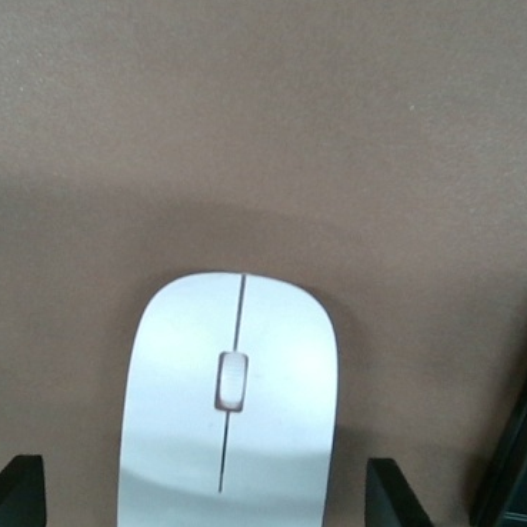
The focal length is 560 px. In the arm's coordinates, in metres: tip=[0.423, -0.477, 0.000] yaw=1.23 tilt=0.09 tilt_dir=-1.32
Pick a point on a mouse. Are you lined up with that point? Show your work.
Mouse: at (229, 450)
Going straight down, the gripper lands at: (205, 492)
Gap right in the picture ~ 0.009 m
Gap up in the picture ~ 0.021 m
Picture right, in the arm's axes = (cos(yaw), sin(yaw)) = (cos(1.23), sin(1.23)) = (0.334, 0.942)
Picture up, in the arm's axes = (-sin(yaw), cos(yaw)) = (-0.942, 0.334)
Move = gap right * picture right + gap up * picture up = 0.009 * (0.334, 0.942) + 0.021 * (-0.942, 0.334) = (-0.017, 0.015) m
Goal = tip + move = (0.423, -0.477) + (-0.017, 0.015) = (0.406, -0.462) m
Distance to move = sqrt((-0.017)**2 + 0.015**2) = 0.023 m
Lined up (within 0.02 m)? 0.023 >= 0.02, so no
